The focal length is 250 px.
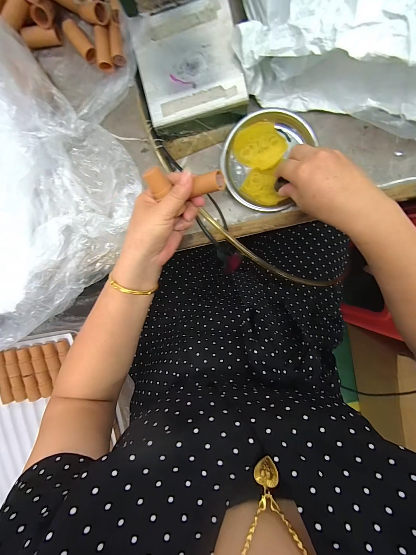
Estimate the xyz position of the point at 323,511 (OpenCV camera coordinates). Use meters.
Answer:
(0.070, 0.142, 0.152)

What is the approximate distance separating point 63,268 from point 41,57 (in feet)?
0.996

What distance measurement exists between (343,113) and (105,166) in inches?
12.94

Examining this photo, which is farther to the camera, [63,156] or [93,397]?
[63,156]

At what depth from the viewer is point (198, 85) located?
304mm

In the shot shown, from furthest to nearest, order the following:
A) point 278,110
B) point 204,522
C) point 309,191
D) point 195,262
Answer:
point 195,262 > point 278,110 > point 309,191 > point 204,522

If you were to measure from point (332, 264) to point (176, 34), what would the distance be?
403 millimetres

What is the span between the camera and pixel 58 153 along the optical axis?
338 mm

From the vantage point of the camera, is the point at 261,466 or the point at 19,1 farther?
the point at 19,1

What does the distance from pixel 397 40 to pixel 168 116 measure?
24.3 centimetres

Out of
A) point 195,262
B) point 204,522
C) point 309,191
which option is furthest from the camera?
point 195,262

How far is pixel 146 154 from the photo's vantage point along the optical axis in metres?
0.367

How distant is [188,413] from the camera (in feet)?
0.666

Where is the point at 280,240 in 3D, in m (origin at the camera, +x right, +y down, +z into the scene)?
(0.139, -0.071, 0.479)

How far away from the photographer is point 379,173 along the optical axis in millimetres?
351

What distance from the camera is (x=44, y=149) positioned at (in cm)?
32.6

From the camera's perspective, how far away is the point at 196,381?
293 millimetres

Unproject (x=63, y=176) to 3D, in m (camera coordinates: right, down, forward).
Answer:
(-0.200, -0.140, 0.345)

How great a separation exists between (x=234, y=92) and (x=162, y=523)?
1.349 feet

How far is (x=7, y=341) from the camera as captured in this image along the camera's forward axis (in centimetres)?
34.5

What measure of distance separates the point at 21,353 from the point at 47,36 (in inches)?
21.82

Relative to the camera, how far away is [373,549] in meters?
0.145

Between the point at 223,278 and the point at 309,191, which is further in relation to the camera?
the point at 223,278
